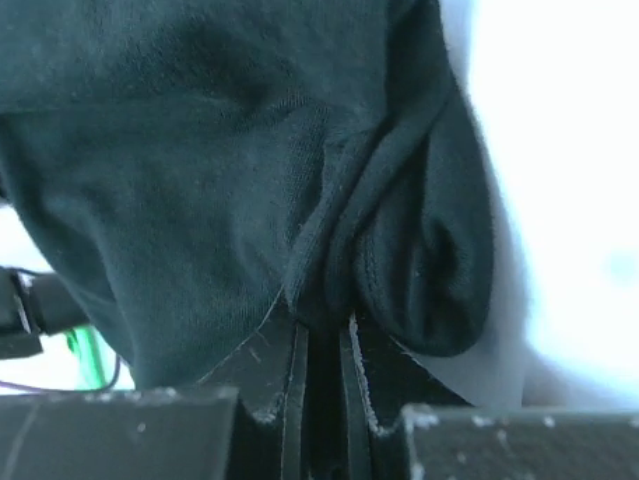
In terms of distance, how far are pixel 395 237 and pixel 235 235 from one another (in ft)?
0.152

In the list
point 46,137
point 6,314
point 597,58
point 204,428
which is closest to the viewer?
point 204,428

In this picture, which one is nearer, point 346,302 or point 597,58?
point 597,58

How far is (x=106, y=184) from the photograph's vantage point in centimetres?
15.1

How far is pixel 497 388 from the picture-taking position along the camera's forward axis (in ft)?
0.380

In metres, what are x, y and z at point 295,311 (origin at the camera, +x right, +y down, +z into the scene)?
(-0.005, 0.014, 0.108)

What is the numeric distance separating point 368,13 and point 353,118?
0.020m

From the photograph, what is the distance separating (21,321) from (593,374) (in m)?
0.512

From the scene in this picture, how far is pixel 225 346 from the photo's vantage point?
138mm

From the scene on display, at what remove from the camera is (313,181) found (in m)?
0.116

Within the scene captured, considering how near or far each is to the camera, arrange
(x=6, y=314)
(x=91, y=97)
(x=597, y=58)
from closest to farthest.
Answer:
(x=597, y=58) < (x=91, y=97) < (x=6, y=314)

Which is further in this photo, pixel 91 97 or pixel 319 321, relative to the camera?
pixel 91 97

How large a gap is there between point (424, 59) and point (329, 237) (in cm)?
3.8

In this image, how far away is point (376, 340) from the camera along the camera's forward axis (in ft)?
0.333

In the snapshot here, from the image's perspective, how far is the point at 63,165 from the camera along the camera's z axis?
15.8 centimetres

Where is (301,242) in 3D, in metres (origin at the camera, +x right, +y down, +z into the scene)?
(-0.004, 0.001, 0.110)

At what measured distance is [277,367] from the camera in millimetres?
89

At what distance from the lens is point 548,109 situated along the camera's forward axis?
8.6 cm

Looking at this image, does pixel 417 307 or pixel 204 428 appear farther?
pixel 417 307

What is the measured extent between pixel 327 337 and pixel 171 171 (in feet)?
0.209

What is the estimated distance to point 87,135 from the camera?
0.150 metres

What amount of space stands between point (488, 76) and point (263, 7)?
0.047m

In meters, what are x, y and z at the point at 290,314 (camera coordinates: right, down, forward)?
(-0.006, 0.015, 0.116)
